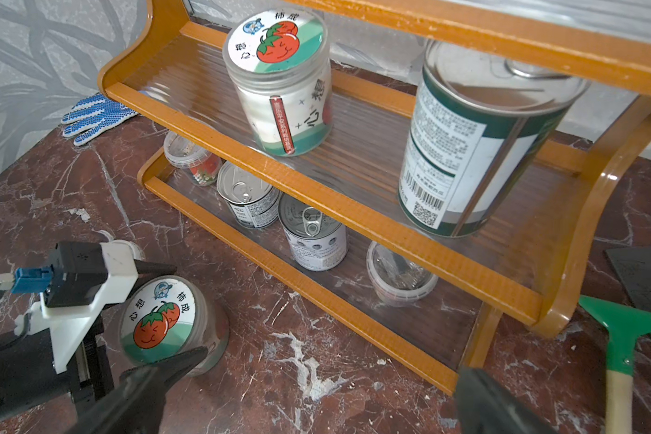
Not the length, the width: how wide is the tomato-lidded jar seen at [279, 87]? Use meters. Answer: 0.077 m
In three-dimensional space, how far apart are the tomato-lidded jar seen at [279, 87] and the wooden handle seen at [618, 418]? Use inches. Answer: 15.4 in
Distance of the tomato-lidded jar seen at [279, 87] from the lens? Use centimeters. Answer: 23.0 cm
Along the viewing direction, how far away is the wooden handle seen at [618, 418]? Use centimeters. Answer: 27.2 cm
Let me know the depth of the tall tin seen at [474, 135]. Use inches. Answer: 5.9 in
